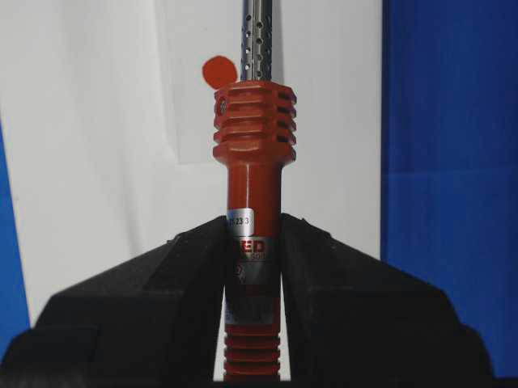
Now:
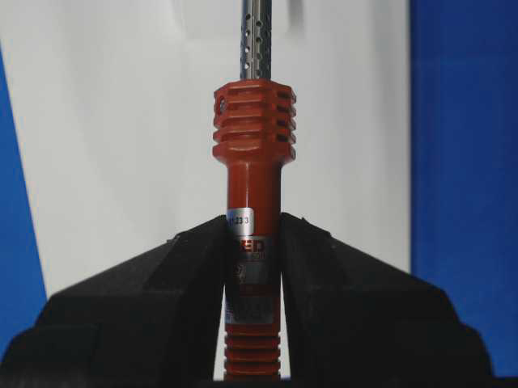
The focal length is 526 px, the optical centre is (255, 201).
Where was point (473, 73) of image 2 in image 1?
[441, 179]
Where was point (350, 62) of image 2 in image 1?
[328, 172]
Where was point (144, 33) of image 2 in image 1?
[141, 149]
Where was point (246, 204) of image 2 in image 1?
moved
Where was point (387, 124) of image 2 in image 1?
[362, 226]
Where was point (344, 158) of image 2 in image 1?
hidden
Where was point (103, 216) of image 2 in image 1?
hidden
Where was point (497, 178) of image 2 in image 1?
[464, 271]
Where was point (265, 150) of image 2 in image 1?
moved
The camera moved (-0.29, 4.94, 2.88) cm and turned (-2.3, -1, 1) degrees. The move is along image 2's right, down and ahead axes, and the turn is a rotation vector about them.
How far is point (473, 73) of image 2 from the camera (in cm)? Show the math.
Match in image 1: (441, 179)
Lens distortion: small
Without the rotation = (441, 179) rotated by (2.3, 1, -1) degrees = (451, 154)
Disparity in y = 154 - 73 = 81 px
Pixels from centre = 154 - 201 = -47 px
Depth = (focal length · move down - pixels from centre · move ahead) / disparity = (526 · 4.94 - (-47) · 2.88) / 81 = (2598.44 - (-135.36)) / 81 = 2733.8 / 81 = 33.8 cm
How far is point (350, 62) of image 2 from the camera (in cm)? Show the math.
Match in image 1: (328, 172)
Lens distortion: small
Without the rotation = (328, 172) rotated by (2.3, 1, -1) degrees = (337, 149)
Disparity in y = 149 - 62 = 87 px
Pixels from centre = 149 - 201 = -52 px
Depth = (focal length · move down - pixels from centre · move ahead) / disparity = (526 · 4.94 - (-52) · 2.88) / 87 = (2598.44 - (-149.76)) / 87 = 2748.2 / 87 = 31.6 cm
